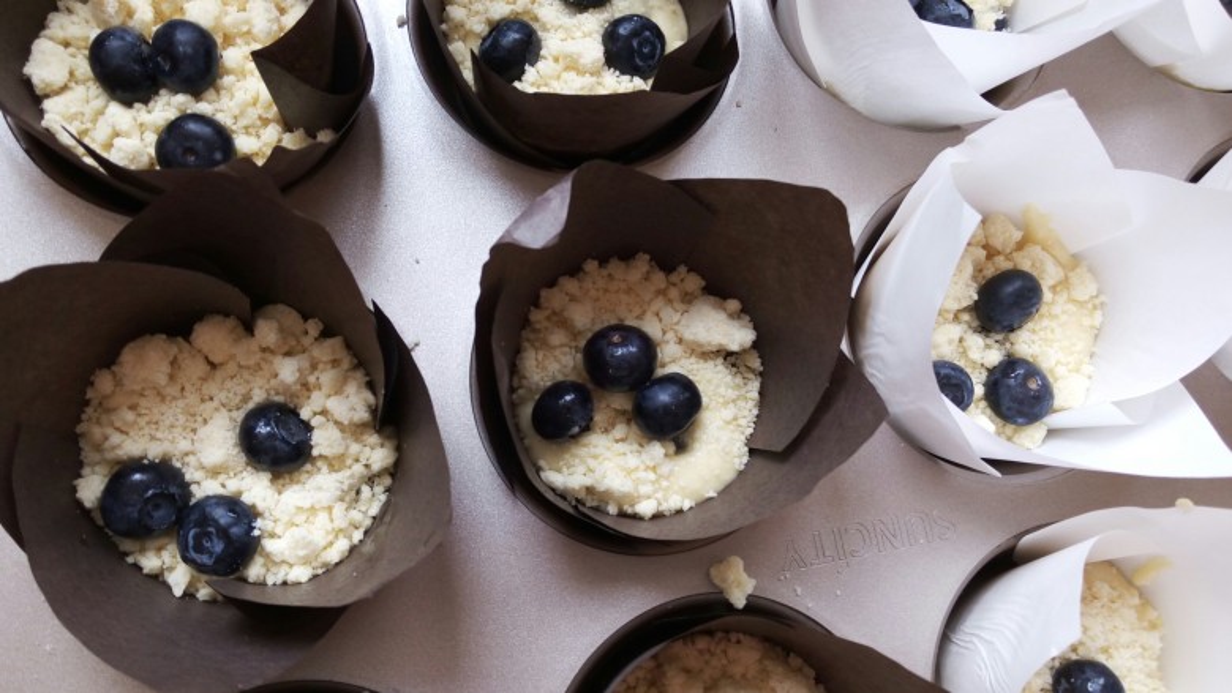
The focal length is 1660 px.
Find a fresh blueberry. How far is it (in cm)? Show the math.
Pixel: (142, 499)
Opposite edges: (103, 516), (187, 482)
Apparent size = √((187 - 103)² + (516 - 482)²) = 91 px
Real size ≈ 1.7 cm
Depth = focal length × real size / apparent size = 1660 × 1.7 / 91 = 31.0 cm
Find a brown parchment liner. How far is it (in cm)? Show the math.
Pixel: (735, 264)
Opposite edges: (492, 254), (883, 409)
Apparent size = √((883 - 492)² + (409 - 254)²) = 421 px
Real size ≈ 8.3 cm
Depth = focal length × real size / apparent size = 1660 × 8.3 / 421 = 32.7 cm
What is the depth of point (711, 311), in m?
0.341
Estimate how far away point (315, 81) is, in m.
0.330
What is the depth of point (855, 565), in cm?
35.0
